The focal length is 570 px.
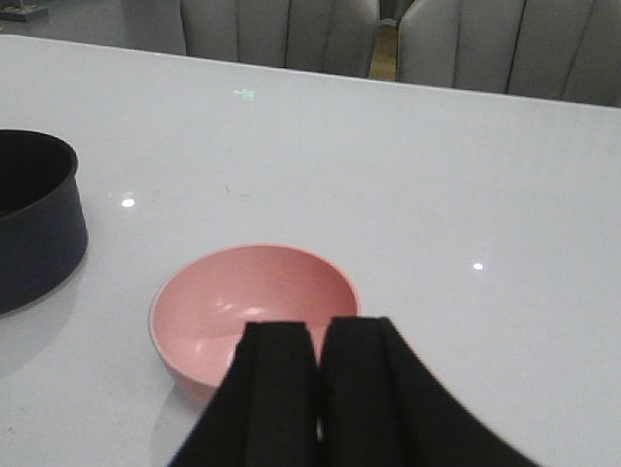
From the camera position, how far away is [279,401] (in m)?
0.09

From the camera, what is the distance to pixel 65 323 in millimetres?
429

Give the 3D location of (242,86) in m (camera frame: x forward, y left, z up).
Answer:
(0.845, 0.102, 0.221)

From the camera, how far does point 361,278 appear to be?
480 mm

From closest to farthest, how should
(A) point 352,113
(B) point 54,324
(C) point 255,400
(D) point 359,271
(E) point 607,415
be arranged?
1. (C) point 255,400
2. (E) point 607,415
3. (B) point 54,324
4. (D) point 359,271
5. (A) point 352,113

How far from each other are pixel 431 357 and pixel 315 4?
103.3cm

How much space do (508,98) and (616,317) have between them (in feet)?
1.49

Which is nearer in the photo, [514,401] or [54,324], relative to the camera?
[514,401]

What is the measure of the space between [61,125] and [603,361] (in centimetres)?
64.8

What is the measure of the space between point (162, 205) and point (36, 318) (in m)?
0.17

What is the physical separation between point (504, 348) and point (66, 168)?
38.9cm

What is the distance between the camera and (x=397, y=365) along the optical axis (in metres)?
0.09

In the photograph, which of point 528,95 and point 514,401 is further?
point 528,95

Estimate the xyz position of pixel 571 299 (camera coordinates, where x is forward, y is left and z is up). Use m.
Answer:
(0.464, -0.210, -0.053)

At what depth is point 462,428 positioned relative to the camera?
0.253 feet

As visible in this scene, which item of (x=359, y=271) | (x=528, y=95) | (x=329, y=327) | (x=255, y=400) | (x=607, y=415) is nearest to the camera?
(x=255, y=400)

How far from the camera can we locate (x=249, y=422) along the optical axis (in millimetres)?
82

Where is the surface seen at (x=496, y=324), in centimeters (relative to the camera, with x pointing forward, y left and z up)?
(43.8, -14.1, -6.8)

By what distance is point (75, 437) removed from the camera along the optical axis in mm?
350

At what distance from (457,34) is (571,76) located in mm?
234

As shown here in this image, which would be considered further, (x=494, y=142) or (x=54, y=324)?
(x=494, y=142)

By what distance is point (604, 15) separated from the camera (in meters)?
1.02

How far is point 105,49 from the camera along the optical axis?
979mm
